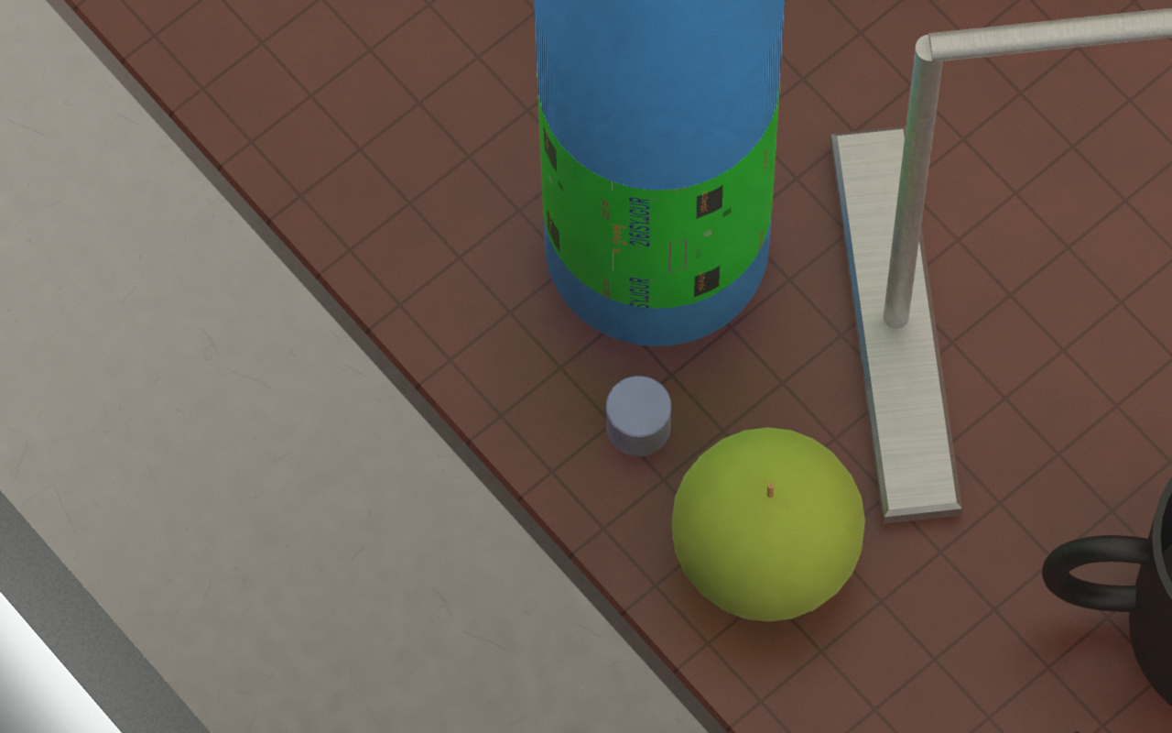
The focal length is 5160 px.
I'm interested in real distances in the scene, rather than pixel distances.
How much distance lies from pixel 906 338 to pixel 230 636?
2.912 ft

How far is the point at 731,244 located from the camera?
1.929 meters

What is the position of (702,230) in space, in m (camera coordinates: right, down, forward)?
(0.043, -0.050, 1.900)

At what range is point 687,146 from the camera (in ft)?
5.980

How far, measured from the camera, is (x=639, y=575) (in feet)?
6.455

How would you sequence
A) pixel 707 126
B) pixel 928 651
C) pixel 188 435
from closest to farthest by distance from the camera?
pixel 707 126 → pixel 928 651 → pixel 188 435

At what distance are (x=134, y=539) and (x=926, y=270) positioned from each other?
36.06 inches

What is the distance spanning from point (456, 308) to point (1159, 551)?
0.307 m

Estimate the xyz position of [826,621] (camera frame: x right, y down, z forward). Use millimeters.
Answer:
(91, 97, 1960)

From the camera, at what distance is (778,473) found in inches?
75.26

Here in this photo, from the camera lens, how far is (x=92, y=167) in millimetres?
2903

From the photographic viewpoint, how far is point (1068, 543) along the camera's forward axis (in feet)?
6.207

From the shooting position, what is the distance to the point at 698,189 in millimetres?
1861

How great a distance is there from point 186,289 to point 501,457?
2.998 feet

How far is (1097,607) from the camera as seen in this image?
1935 mm

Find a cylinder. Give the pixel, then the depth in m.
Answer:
(638,416), 1.966 m

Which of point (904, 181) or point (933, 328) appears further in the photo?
point (933, 328)

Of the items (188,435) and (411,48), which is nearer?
(411,48)
